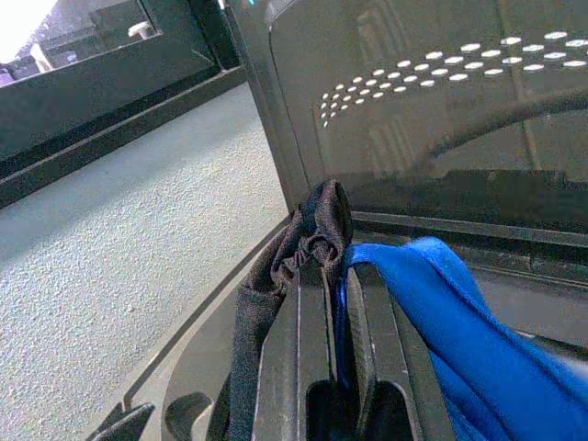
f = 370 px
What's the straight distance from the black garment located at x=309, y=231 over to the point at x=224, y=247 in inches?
~18.9 inches

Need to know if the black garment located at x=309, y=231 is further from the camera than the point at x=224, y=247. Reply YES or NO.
NO

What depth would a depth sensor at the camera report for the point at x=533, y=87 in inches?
~9.0 inches

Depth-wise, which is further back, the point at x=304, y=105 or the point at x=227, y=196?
the point at x=227, y=196

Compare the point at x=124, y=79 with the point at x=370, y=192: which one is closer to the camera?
the point at x=370, y=192

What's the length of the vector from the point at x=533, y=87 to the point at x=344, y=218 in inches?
~7.6 inches

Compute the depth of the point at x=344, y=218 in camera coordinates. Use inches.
~4.5 inches

